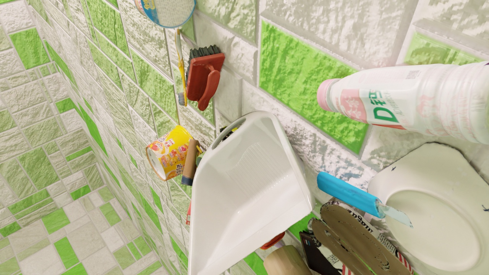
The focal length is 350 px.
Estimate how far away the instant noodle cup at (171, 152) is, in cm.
97.5
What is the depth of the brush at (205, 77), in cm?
67.7
